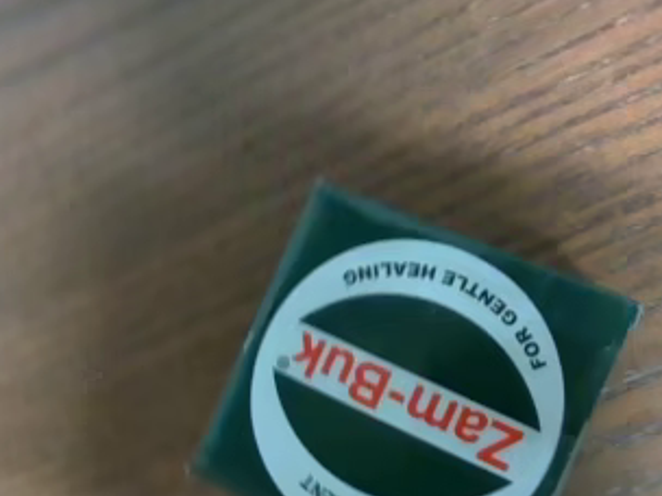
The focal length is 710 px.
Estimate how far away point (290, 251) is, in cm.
13.5
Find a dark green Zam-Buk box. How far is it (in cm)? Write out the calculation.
Location: (427, 360)
Endpoints: (253, 328), (567, 470)
Span in pixels = √((567 − 253)² + (470 − 328)²) = 345 px
Actual span ≈ 6.1 cm
Distance = focal length × actual span / span in pixels = 710 × 6.1 / 345 = 12.6 cm
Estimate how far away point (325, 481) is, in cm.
12.7
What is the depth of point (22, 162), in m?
0.178
